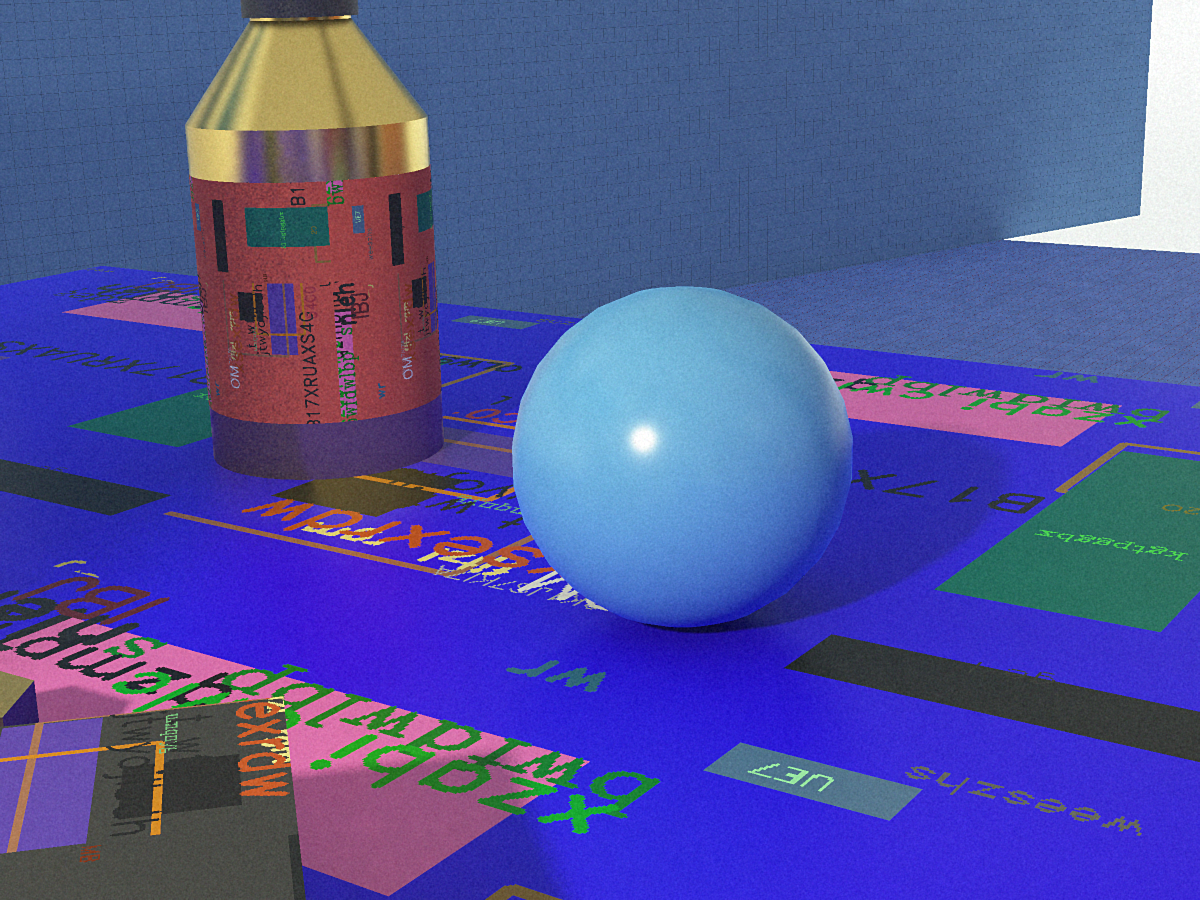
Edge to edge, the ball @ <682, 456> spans 2.5 inches.
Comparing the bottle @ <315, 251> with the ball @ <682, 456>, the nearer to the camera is the ball.
